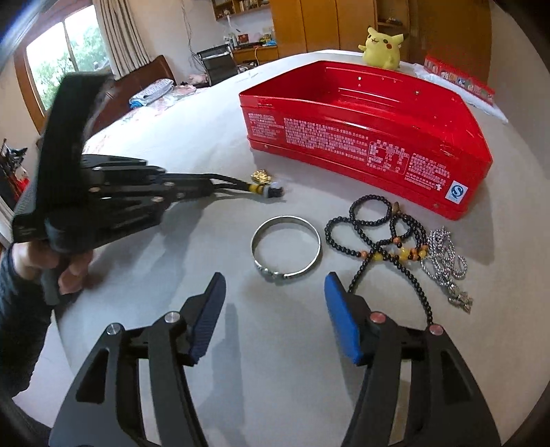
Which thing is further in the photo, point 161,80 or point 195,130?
point 161,80

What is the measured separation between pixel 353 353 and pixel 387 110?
35.1cm

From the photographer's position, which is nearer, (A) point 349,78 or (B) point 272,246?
(B) point 272,246

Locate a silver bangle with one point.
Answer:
(287,217)

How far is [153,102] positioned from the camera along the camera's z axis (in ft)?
5.182

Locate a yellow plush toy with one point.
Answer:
[380,48]

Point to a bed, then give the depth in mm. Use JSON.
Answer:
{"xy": [155, 93], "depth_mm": 1568}

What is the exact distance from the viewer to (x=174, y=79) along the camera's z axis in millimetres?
2005

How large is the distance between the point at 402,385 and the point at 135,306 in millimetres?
194

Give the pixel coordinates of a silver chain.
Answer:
[443, 258]

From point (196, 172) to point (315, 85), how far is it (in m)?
0.247

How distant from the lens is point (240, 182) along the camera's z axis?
7.30 inches

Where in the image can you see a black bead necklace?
(370, 198)

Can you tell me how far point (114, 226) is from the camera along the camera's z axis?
0.100m

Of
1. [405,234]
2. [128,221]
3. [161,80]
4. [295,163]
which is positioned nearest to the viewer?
[128,221]

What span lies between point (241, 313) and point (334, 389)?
0.073m

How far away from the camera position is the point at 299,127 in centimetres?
17.6

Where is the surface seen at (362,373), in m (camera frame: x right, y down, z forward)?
(0.048, 0.083, 0.089)

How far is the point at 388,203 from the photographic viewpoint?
156 mm

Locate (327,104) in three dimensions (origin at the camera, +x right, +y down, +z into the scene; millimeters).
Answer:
(41, -96, 144)

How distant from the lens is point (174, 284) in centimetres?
14.1

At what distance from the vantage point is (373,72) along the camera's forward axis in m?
0.253
